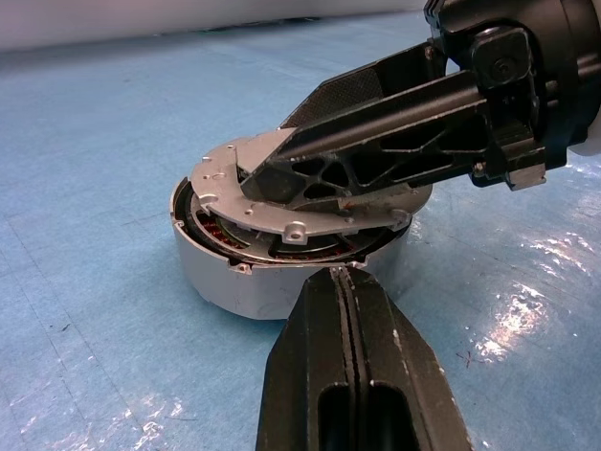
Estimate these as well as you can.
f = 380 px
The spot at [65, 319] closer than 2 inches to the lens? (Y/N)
N.
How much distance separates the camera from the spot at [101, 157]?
That's 9 inches.
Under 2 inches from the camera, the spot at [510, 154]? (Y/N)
N.
